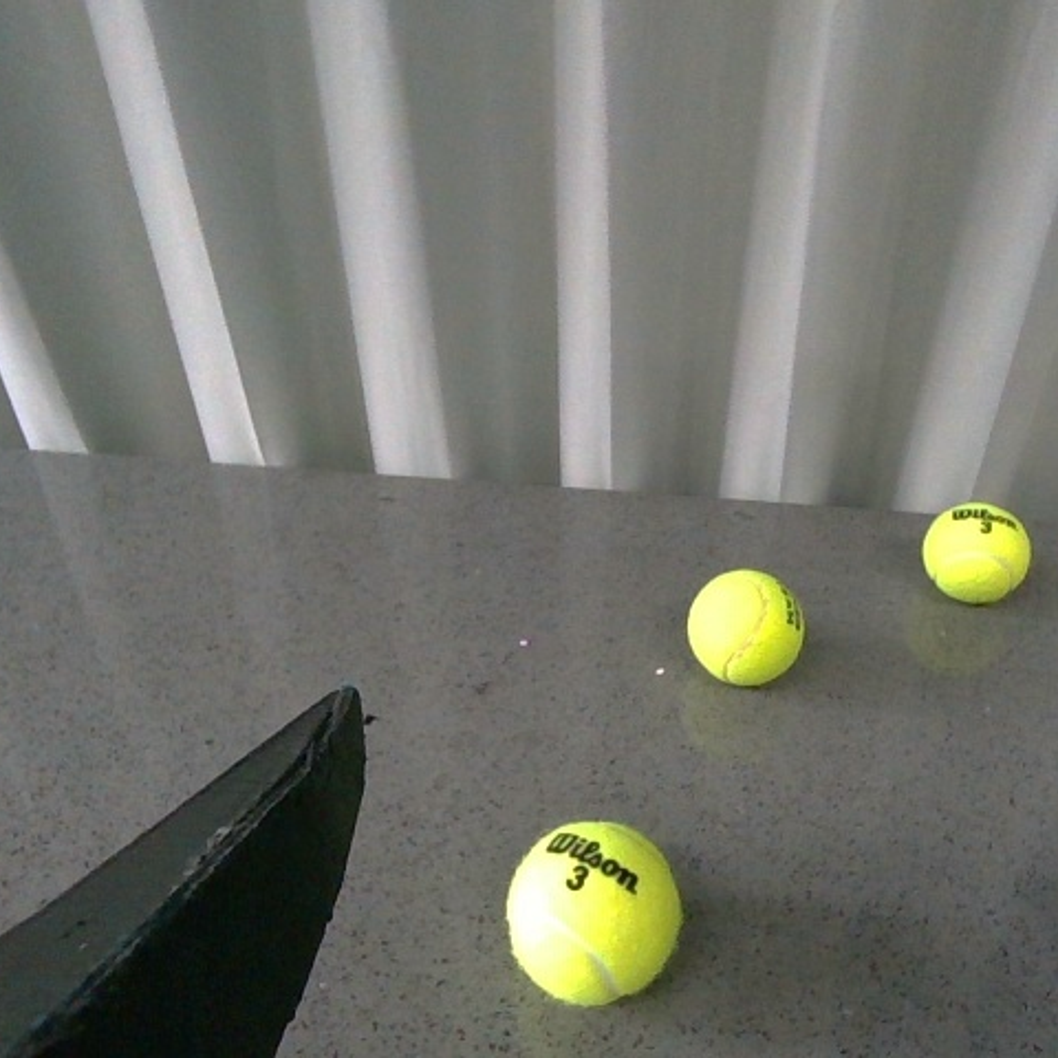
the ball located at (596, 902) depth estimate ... 32 centimeters.
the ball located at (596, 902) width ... 7 centimeters.
